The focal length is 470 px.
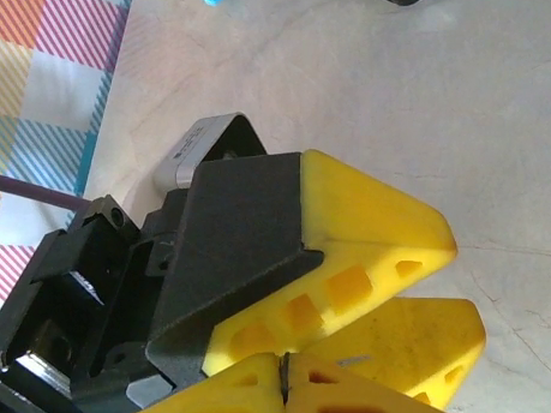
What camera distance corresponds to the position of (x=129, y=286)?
0.121 meters

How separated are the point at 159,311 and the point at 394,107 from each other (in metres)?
0.202

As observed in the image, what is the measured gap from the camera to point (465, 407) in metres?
0.212

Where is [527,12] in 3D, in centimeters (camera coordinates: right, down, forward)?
(11.4, -8.8, 21.0)

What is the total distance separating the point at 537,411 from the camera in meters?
0.190

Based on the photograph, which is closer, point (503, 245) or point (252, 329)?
point (252, 329)

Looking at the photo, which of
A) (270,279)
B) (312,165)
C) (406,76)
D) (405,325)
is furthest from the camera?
(406,76)

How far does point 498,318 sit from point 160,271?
6.21 inches

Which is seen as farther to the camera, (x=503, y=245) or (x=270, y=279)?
(x=503, y=245)

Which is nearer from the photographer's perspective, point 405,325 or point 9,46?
point 405,325

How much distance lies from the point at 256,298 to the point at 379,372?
5.5 cm

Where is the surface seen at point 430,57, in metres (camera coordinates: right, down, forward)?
(0.081, -0.078, 0.245)

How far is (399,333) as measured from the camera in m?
0.135

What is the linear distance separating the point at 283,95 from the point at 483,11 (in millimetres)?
142

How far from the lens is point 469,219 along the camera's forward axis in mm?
220

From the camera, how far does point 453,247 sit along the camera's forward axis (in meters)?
0.106

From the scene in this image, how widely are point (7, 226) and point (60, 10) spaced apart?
291 millimetres

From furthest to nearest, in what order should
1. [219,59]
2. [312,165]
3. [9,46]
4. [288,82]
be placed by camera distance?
[9,46], [219,59], [288,82], [312,165]

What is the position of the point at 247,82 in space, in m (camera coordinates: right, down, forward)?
(-0.021, -0.096, 0.364)

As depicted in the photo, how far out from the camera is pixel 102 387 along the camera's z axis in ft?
0.317

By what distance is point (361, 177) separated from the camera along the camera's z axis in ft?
0.369

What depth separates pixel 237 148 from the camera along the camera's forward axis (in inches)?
7.51

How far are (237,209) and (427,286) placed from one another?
0.507 ft
